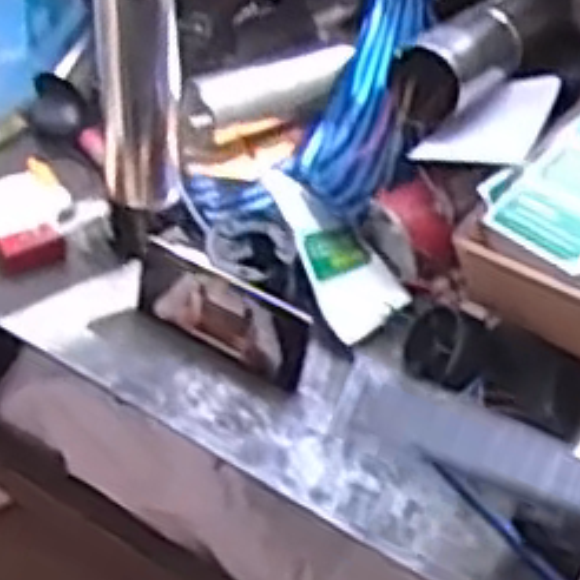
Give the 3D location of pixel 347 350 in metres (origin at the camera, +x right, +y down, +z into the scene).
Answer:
(0.048, 0.049, 1.128)

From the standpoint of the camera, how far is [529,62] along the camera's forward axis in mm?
1280

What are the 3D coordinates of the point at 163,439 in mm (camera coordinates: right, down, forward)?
(-135, 159, 1444)

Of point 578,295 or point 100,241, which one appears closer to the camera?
point 578,295

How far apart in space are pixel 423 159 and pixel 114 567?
785 millimetres

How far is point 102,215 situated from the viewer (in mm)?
1260

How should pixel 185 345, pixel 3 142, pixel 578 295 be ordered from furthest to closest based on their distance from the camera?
pixel 3 142 > pixel 185 345 > pixel 578 295

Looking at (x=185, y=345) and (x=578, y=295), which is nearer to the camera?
(x=578, y=295)

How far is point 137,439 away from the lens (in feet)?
4.819

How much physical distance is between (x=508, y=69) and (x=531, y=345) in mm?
290

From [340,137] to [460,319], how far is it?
0.702 feet

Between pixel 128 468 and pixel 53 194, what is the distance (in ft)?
1.275

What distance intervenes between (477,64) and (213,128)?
246 millimetres

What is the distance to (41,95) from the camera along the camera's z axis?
1.310 m

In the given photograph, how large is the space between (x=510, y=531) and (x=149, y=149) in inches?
17.05

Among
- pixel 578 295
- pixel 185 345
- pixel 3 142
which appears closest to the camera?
pixel 578 295

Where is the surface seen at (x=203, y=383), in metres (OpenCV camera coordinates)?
(-0.072, 0.077, 1.126)

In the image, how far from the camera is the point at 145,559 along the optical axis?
164.3 cm

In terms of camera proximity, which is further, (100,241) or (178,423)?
(100,241)

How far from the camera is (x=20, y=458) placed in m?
1.732

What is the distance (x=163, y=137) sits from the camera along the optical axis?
1.153 metres

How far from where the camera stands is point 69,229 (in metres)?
1.248

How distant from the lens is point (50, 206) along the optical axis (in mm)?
1238
